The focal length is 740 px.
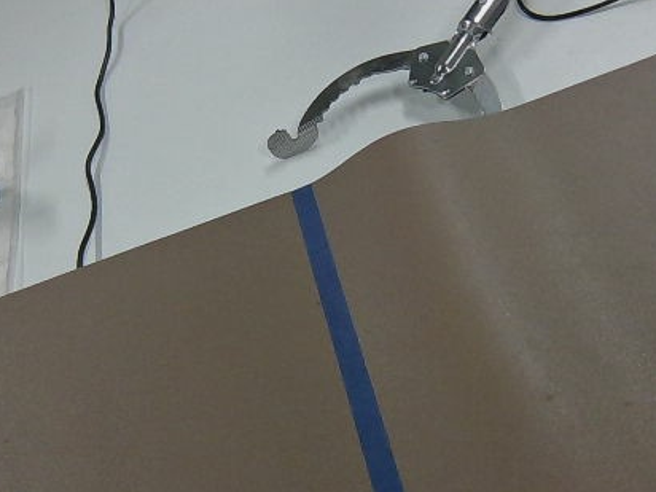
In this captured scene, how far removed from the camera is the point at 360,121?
0.503 meters

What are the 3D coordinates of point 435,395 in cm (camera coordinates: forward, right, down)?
(26.1, 3.8, 5.3)

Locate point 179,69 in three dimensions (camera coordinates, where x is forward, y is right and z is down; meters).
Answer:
(0.588, -0.115, -0.137)

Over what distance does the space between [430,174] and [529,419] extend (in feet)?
0.383

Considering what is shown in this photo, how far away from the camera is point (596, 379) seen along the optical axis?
24.8 cm

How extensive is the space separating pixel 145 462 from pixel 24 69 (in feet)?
1.532

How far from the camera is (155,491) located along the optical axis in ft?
0.894

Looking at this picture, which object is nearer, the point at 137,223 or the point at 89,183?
the point at 137,223

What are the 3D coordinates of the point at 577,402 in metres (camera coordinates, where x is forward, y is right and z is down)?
(0.245, 0.084, 0.053)

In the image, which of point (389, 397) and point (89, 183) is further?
point (89, 183)

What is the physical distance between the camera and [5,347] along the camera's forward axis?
33.2 centimetres

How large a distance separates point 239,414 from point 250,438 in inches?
0.45

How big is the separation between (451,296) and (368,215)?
0.056 metres

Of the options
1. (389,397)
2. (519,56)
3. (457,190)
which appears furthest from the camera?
(519,56)

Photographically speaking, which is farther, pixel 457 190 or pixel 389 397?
pixel 457 190

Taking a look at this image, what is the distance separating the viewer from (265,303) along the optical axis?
1.006 ft

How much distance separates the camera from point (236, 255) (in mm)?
325

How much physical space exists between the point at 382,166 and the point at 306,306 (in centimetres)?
7.3

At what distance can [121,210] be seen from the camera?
51.7 centimetres

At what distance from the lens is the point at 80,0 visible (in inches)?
26.67

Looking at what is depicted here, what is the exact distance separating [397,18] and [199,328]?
1.100ft

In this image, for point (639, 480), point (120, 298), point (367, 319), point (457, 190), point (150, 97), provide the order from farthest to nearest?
point (150, 97) > point (120, 298) > point (457, 190) > point (367, 319) > point (639, 480)

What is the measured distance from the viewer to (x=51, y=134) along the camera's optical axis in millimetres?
584
